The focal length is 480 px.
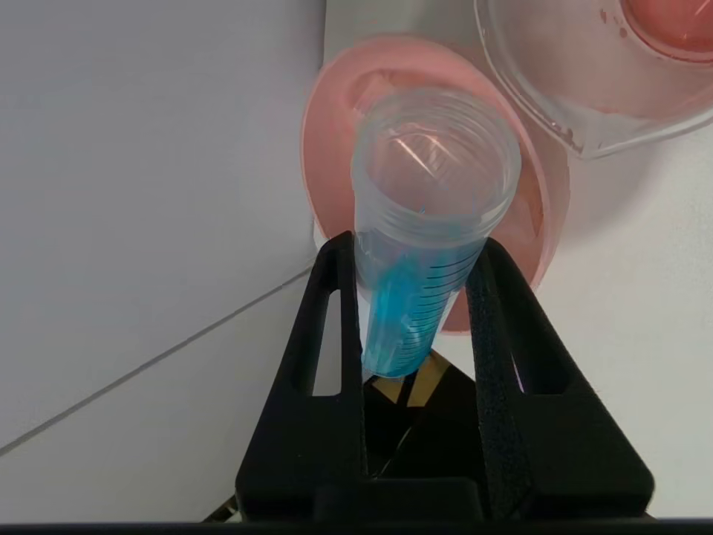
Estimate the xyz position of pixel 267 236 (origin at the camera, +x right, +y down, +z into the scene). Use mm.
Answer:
(-72, -25, 396)

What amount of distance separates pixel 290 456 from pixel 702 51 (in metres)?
0.219

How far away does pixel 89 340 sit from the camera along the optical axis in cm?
31.8

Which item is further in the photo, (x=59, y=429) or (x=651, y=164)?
(x=59, y=429)

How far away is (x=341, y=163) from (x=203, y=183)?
9.7 cm

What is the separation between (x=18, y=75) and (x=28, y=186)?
5.4cm

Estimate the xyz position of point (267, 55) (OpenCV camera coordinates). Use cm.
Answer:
(-5.5, -13.3, 29.9)

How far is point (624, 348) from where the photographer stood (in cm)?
27.4

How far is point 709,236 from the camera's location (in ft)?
0.707

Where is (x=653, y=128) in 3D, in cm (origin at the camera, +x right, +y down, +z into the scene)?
(7.7, -3.6, 12.0)

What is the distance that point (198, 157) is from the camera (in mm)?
304

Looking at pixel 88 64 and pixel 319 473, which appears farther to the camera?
pixel 88 64

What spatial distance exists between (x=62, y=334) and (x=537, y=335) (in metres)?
0.303

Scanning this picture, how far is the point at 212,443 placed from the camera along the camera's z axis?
51.6 centimetres

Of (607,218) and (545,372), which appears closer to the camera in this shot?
(545,372)

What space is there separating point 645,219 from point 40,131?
0.297 m

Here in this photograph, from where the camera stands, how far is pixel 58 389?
32.1 centimetres

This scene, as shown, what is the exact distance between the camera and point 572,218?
26.2 centimetres

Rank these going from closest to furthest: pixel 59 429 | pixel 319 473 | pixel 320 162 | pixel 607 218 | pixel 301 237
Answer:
pixel 319 473 < pixel 607 218 < pixel 320 162 < pixel 59 429 < pixel 301 237

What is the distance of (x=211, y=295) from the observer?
38.4cm

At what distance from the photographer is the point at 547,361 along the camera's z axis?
0.278 ft

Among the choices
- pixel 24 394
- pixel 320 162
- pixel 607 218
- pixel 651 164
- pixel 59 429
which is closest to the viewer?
pixel 651 164

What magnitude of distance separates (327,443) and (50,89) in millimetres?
231
